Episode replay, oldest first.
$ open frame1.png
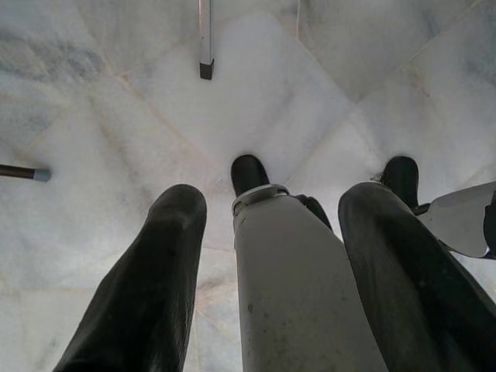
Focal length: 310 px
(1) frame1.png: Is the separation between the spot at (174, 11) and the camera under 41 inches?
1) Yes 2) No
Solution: 1) Yes
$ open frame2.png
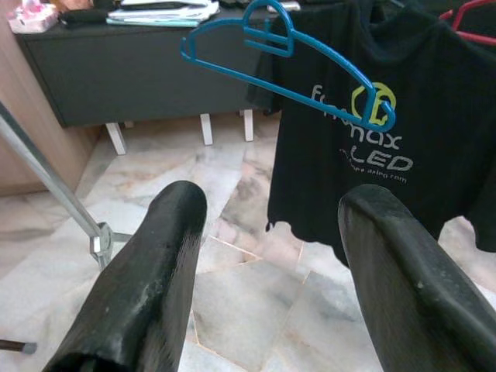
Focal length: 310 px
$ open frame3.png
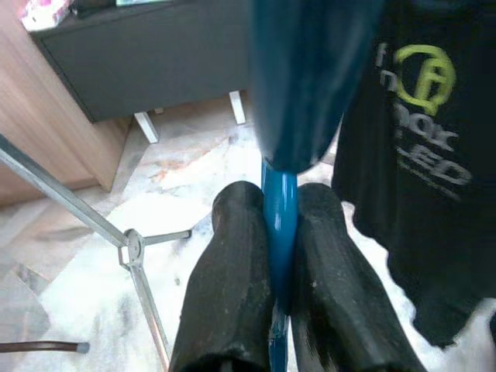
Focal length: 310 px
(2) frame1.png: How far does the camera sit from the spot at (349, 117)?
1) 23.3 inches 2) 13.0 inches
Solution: 1) 23.3 inches
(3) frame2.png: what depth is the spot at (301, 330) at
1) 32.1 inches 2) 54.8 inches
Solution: 1) 32.1 inches
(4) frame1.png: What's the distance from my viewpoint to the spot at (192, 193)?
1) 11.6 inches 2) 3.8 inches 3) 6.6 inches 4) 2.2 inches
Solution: 2) 3.8 inches
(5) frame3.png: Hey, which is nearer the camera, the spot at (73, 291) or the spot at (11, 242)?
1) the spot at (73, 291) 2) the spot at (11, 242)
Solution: 1) the spot at (73, 291)
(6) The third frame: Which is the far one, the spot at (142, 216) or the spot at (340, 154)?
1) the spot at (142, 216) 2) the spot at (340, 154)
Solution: 1) the spot at (142, 216)
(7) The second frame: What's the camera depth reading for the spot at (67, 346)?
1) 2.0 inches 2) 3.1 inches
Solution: 2) 3.1 inches
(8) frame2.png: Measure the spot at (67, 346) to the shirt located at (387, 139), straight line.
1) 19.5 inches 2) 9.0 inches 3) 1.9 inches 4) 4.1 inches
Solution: 1) 19.5 inches
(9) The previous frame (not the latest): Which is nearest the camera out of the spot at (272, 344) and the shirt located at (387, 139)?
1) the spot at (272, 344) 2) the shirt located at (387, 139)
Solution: 2) the shirt located at (387, 139)
